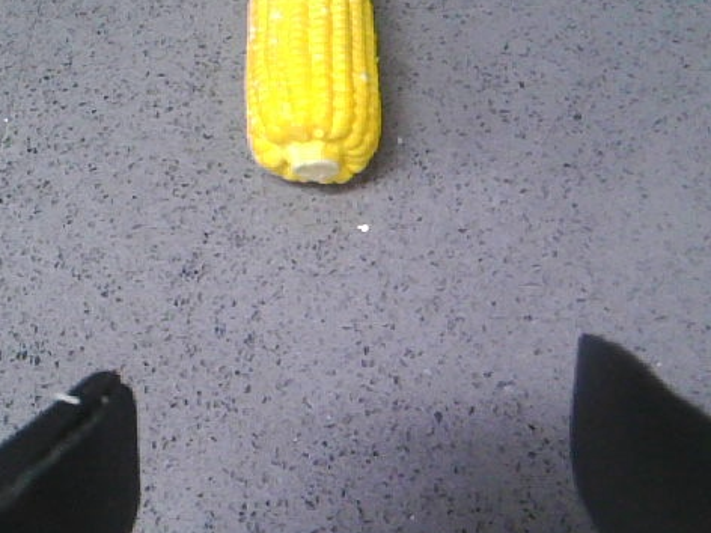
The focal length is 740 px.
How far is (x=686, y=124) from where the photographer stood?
12.00 inches

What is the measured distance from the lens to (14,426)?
25.4cm

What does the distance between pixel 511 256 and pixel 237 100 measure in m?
0.131

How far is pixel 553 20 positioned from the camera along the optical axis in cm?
32.8

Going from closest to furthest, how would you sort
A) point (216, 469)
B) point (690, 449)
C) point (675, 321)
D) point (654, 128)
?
1. point (690, 449)
2. point (216, 469)
3. point (675, 321)
4. point (654, 128)

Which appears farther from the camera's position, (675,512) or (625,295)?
(625,295)

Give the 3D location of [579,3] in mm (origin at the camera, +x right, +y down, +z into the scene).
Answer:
(101, -119, 332)

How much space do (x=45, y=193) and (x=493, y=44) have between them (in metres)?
0.198

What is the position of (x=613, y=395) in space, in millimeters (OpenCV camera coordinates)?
(35, 17, 103)

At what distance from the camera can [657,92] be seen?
31.2 centimetres

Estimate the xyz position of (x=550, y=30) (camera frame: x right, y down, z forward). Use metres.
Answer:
(0.087, -0.105, 0.326)

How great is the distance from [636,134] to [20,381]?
0.252 metres

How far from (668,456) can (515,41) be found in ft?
0.872

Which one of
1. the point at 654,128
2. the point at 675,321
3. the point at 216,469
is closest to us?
the point at 216,469

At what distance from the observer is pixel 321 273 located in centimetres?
27.7

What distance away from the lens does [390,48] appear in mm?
322

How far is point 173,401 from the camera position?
10.14 inches

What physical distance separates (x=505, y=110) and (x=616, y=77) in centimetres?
5.1

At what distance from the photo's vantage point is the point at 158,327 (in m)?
0.269

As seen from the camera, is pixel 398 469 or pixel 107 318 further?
pixel 107 318

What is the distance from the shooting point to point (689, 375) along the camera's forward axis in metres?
0.262

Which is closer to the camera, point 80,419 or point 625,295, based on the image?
point 80,419

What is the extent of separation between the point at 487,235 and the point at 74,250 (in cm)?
15.7
